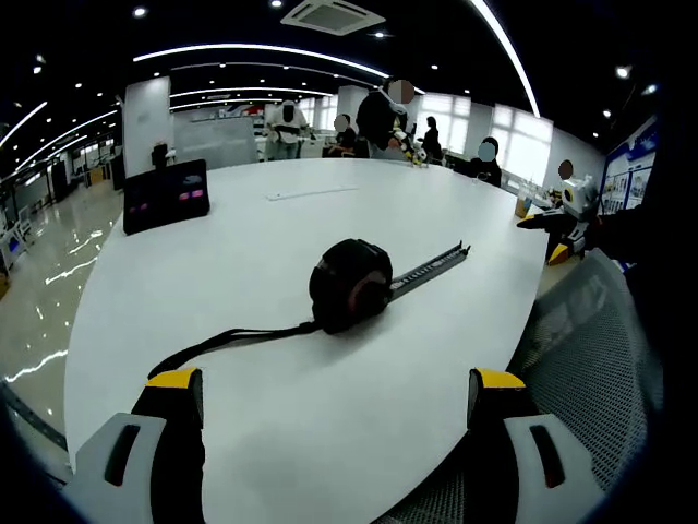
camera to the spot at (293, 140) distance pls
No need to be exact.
9 feet
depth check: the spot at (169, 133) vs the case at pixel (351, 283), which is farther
the spot at (169, 133)
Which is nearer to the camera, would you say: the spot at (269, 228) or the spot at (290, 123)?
the spot at (269, 228)
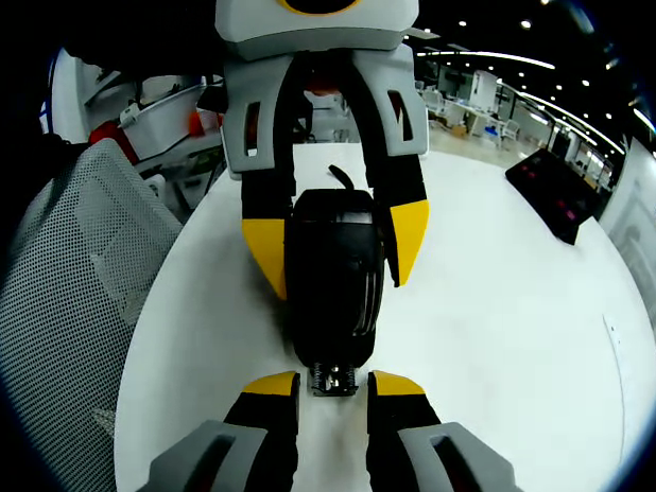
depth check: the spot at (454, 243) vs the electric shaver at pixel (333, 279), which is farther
the spot at (454, 243)
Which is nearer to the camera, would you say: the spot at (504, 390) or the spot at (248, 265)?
the spot at (504, 390)
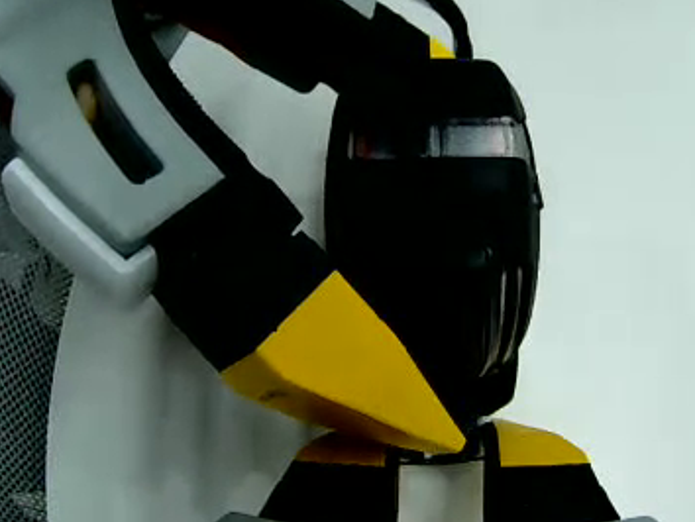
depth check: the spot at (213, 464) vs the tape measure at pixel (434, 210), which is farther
the spot at (213, 464)
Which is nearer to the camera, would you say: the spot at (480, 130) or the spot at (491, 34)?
the spot at (480, 130)
